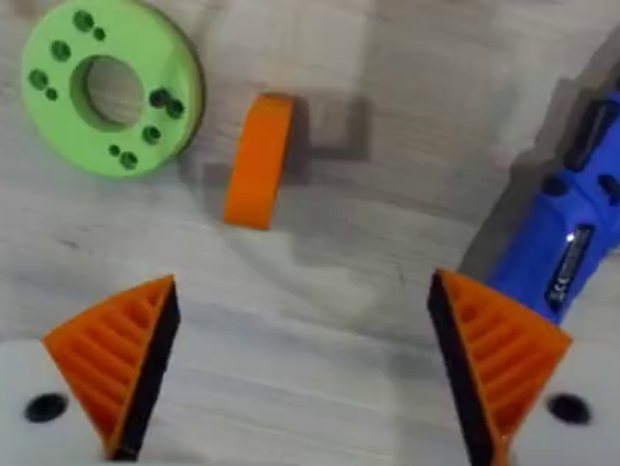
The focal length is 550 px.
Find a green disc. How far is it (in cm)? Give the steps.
Location: (91, 29)
Edges: (23, 88), (200, 88)
Size in the image = 200 - 23 = 177 px
True size ≈ 8.9 cm
Depth = focal length × true size / size in the image = 550 × 8.9 / 177 = 27.7 cm
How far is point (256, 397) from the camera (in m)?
0.382
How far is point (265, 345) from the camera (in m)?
0.363
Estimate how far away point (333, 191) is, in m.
0.315
